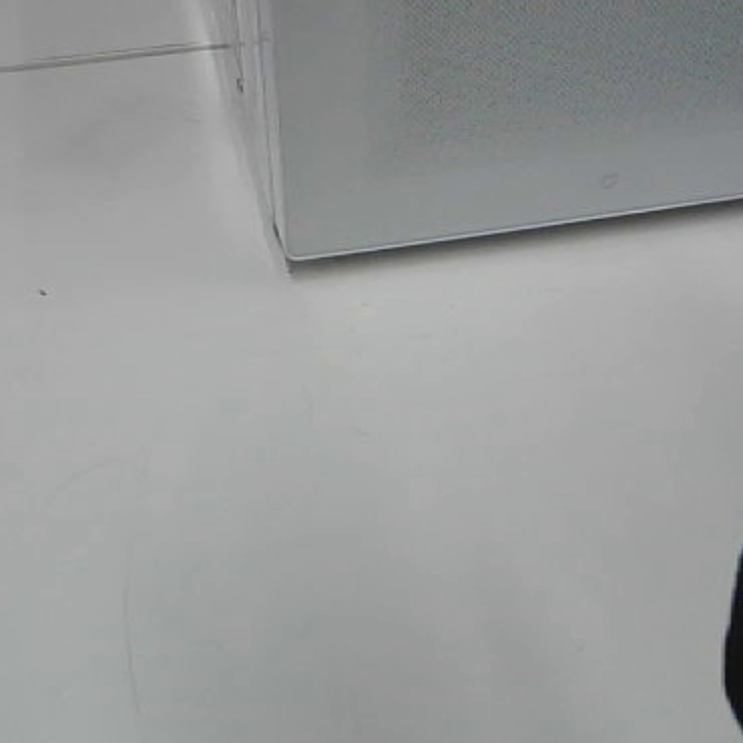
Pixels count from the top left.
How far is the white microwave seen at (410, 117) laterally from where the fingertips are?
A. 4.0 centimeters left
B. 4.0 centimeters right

B.

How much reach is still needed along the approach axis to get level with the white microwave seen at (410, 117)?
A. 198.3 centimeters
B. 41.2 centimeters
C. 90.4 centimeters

B.

